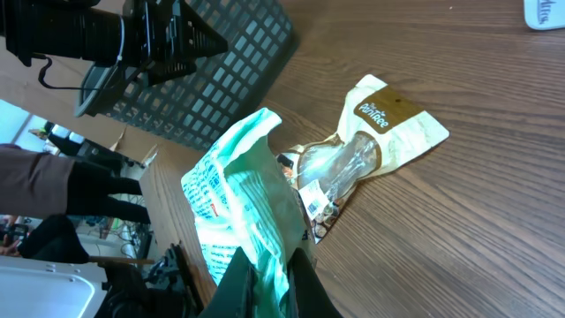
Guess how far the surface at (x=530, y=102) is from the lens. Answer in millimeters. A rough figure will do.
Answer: 296 mm, roughly.
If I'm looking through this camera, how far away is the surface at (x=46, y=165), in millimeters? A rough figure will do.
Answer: Depth: 2015 mm.
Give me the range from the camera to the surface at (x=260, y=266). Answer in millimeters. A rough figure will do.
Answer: Depth: 86 mm.
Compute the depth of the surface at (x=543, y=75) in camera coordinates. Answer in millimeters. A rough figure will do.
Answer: 299 mm, roughly.
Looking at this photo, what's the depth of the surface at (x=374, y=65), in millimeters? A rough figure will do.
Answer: Approximately 462 mm.
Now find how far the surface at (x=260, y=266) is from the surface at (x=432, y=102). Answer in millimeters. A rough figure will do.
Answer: Around 364 mm.
